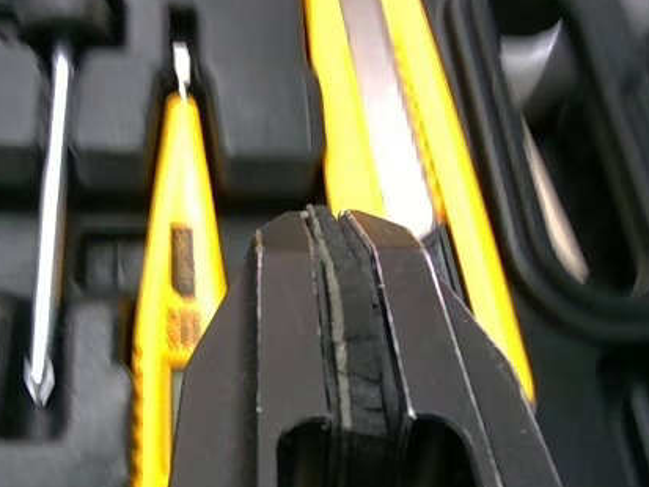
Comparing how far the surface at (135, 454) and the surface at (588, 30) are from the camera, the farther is the surface at (588, 30).
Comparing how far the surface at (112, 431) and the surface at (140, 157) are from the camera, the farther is the surface at (140, 157).
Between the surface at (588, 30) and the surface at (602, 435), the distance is 4.1 inches.
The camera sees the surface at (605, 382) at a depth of 5.1 inches.
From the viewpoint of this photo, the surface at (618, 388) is 5.2 inches away.
